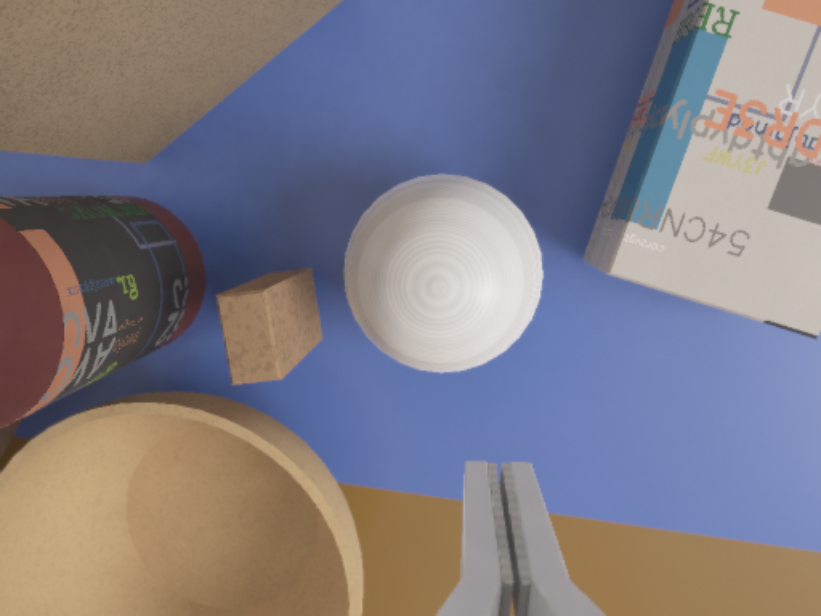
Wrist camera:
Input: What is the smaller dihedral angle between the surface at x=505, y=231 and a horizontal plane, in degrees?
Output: Approx. 50 deg
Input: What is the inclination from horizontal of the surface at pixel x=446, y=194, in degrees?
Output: Approx. 55 deg
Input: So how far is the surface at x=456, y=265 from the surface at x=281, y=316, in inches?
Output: Approx. 2.1 inches
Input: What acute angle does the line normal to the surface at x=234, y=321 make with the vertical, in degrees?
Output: Approx. 0 deg
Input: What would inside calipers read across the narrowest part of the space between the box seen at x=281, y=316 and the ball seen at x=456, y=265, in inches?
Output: Approx. 0.7 inches
